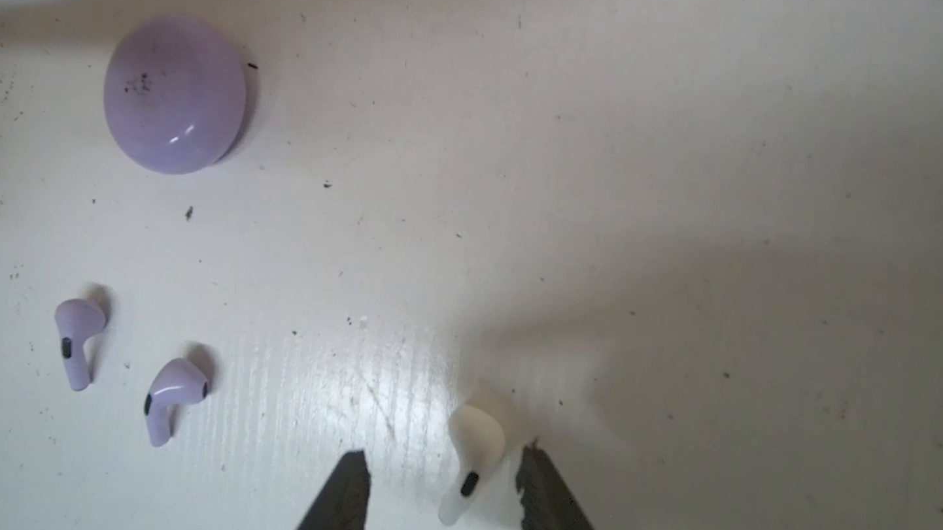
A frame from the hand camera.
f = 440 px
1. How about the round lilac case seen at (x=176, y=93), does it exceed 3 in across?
No.
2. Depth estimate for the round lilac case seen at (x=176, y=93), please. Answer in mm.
133 mm, roughly.
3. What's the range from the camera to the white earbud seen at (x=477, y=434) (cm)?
12.6 cm or so.
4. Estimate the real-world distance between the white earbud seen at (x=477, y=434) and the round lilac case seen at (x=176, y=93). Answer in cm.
They're about 13.0 cm apart.
